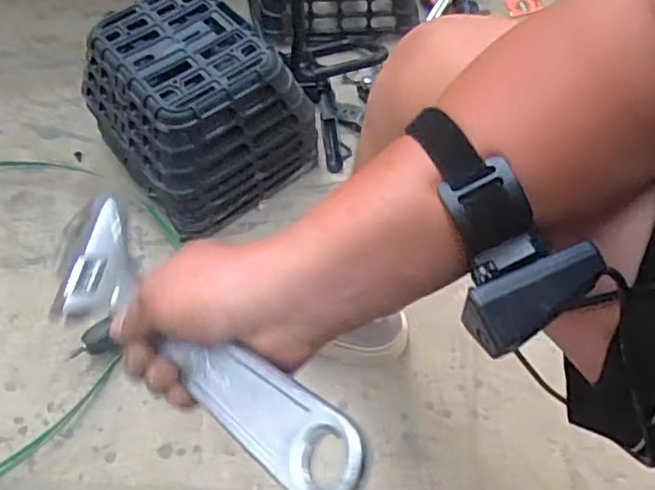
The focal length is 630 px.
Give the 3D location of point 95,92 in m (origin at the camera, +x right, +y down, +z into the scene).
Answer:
(-0.348, -0.230, 0.915)

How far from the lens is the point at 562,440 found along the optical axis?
788 millimetres

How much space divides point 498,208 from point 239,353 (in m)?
0.145

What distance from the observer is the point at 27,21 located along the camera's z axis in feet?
4.070

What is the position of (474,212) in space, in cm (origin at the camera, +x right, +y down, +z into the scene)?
(7.0, -1.6, 29.9)

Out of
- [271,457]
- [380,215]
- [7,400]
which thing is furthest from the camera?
[7,400]

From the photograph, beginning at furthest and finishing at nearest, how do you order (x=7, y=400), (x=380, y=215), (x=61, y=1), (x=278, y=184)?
(x=61, y=1), (x=278, y=184), (x=7, y=400), (x=380, y=215)

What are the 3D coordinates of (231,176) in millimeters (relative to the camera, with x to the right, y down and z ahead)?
(-136, -98, 881)

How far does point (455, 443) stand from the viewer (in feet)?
2.588

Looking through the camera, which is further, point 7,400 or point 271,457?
point 7,400

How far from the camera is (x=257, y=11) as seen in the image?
1100mm

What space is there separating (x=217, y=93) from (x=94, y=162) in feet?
1.036

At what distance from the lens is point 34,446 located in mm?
781

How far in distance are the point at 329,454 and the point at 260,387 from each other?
55 millimetres

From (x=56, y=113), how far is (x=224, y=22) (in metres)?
0.398

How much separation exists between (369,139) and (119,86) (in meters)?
0.533

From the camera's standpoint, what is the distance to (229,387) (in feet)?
1.021

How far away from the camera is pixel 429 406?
0.815 m

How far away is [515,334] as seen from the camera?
30.2 centimetres

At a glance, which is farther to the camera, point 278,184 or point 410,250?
point 278,184

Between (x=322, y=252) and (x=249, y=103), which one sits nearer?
(x=322, y=252)

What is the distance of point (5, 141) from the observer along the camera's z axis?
3.453 feet

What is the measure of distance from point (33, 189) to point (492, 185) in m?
0.885
